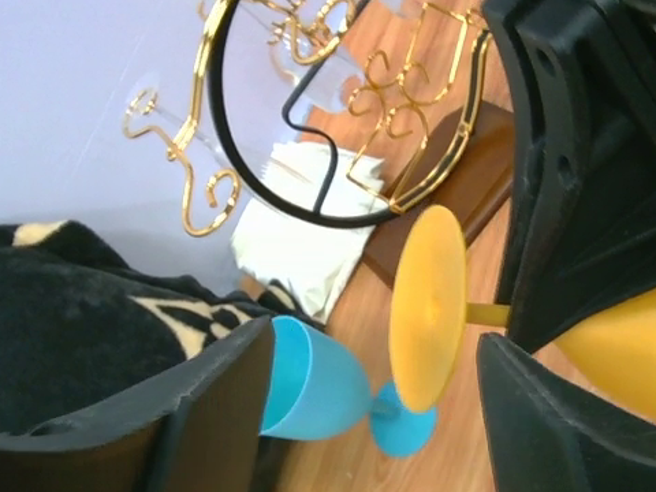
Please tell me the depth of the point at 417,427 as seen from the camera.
46.4 cm
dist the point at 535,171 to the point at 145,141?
61.7 cm
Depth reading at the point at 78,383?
43.5 cm
